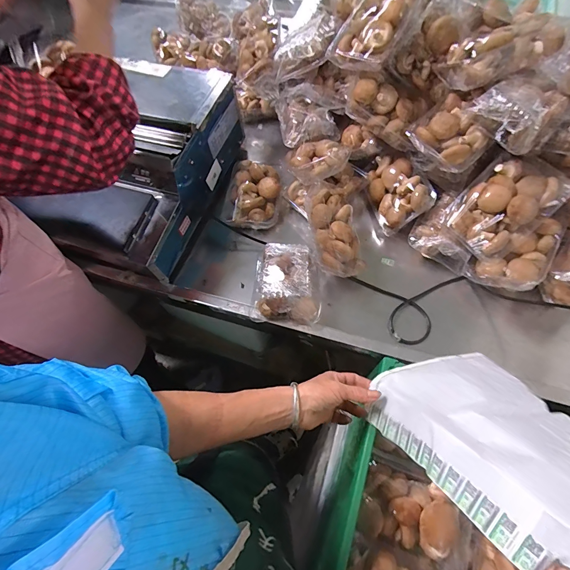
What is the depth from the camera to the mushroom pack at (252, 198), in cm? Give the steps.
Edges: (256, 162), (257, 229)
Physical size parallel to the image plane ≈ 14.3 cm
Size in pixels = √((257 - 256)² + (229 - 162)²) = 67 px
Focal length ≈ 320 px
Depth = focal length · physical size / size in pixels = 320 · 14.3 / 67 = 68.3 cm
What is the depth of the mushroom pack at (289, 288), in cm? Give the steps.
Edges: (299, 244), (300, 324)
Physical size parallel to the image plane ≈ 14.0 cm
Size in pixels = √((300 - 299)² + (324 - 244)²) = 80 px
Depth = focal length · physical size / size in pixels = 320 · 14.0 / 80 = 56.0 cm
